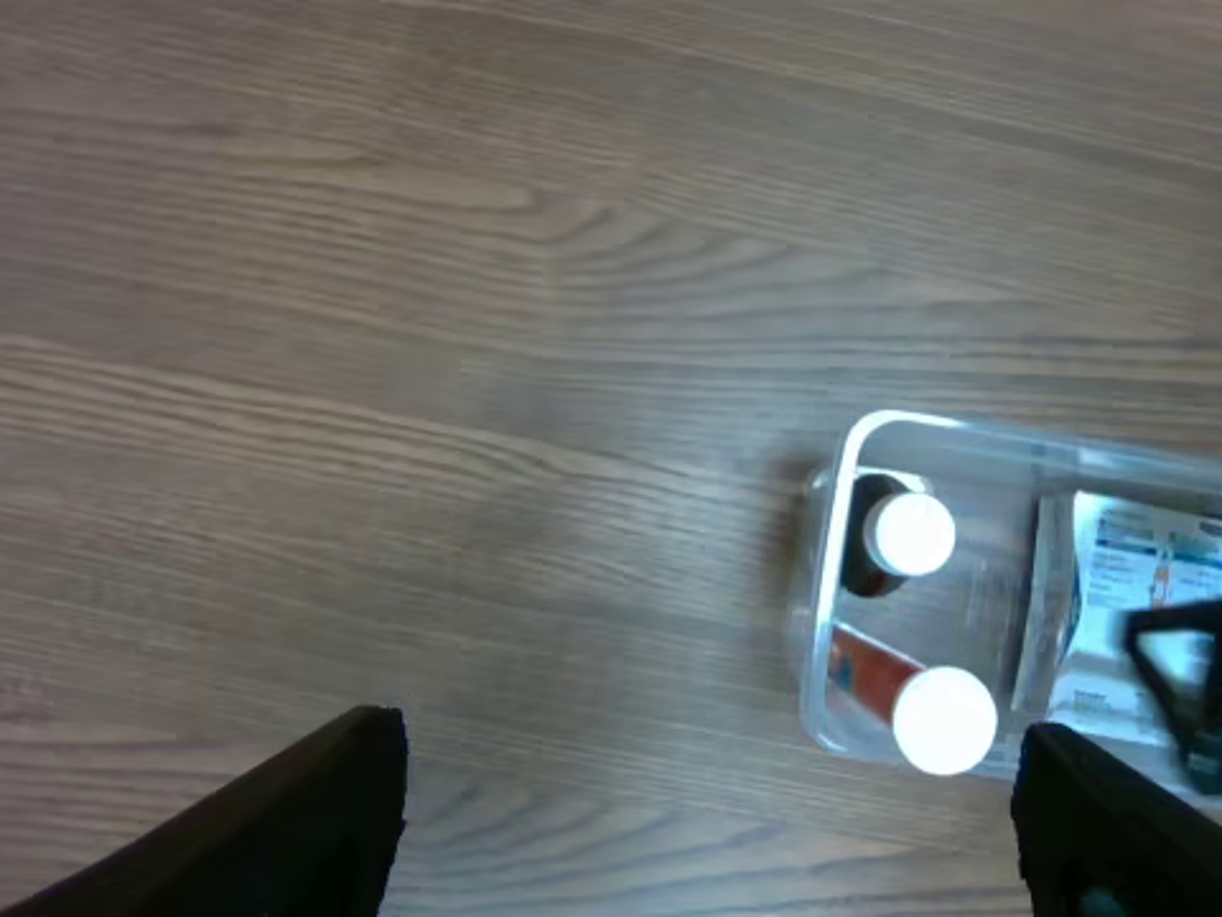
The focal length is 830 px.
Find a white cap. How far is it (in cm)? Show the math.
Location: (945, 717)
Edge pixels: (944, 668), (944, 775)
Apparent size = 775 - 668 = 107 px
Actual size: about 3.4 cm
Depth = focal length * actual size / apparent size = 830 * 3.4 / 107 = 26.4 cm
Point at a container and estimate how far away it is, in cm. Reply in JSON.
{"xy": [945, 620], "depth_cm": 41.2}
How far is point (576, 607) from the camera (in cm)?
39.3
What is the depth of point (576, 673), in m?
0.390
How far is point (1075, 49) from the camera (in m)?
0.449
